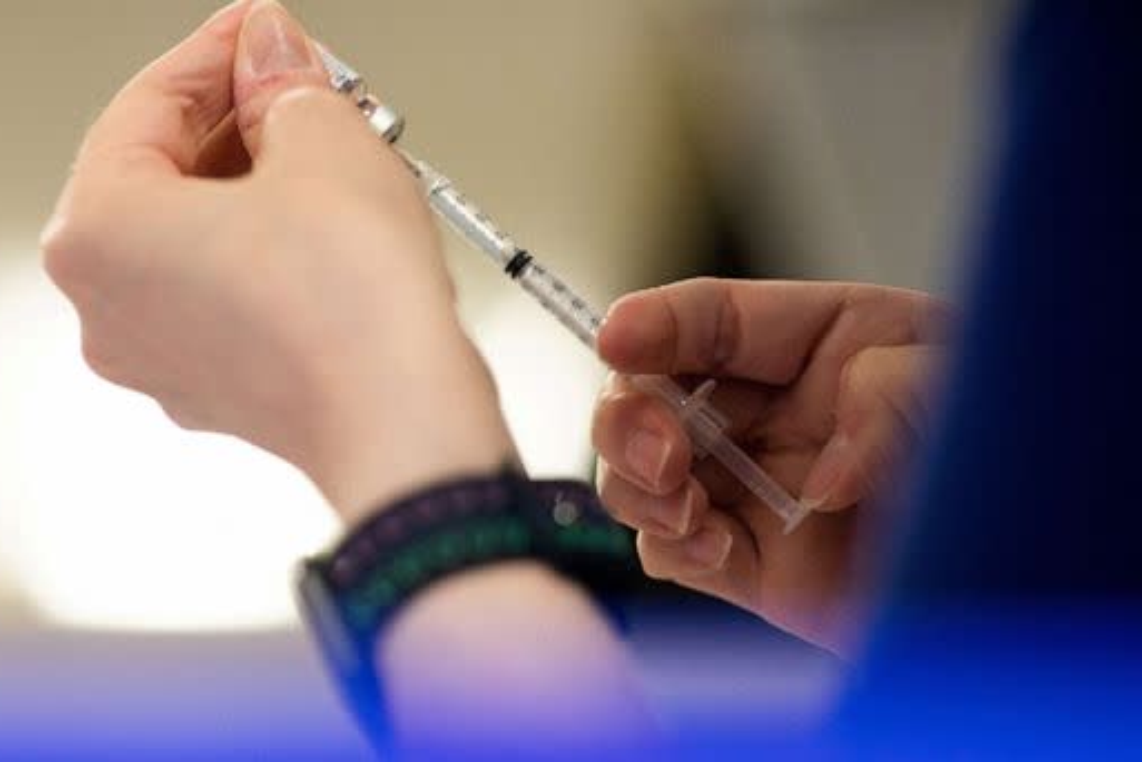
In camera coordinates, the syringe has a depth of 0.547 metres.
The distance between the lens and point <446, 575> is 0.394 metres.
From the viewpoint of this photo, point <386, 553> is 0.396 metres away.
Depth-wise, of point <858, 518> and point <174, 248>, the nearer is point <174, 248>.
